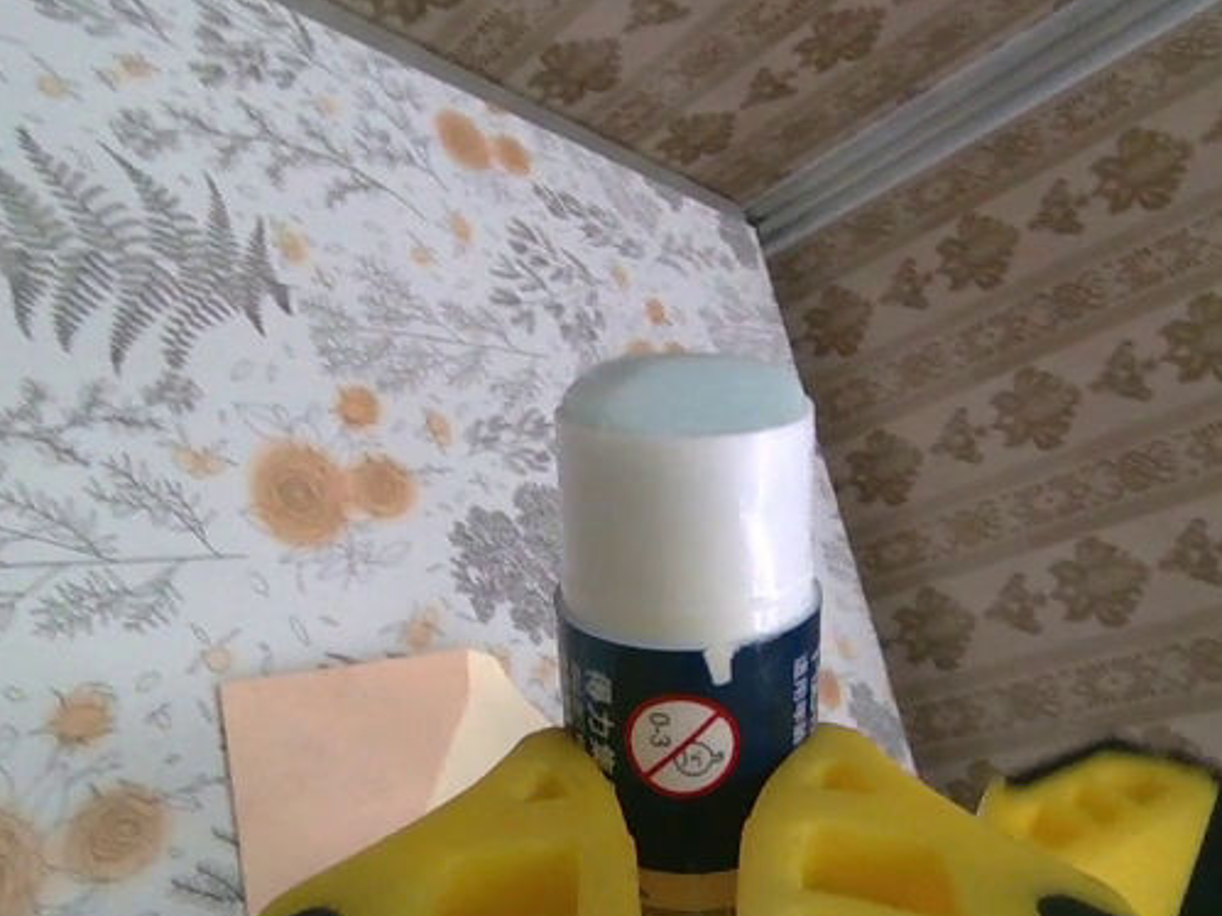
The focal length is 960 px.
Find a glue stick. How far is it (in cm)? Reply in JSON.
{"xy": [686, 449], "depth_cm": 7.6}
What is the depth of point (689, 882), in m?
0.085
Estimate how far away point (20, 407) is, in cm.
32.4
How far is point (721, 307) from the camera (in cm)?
75.0
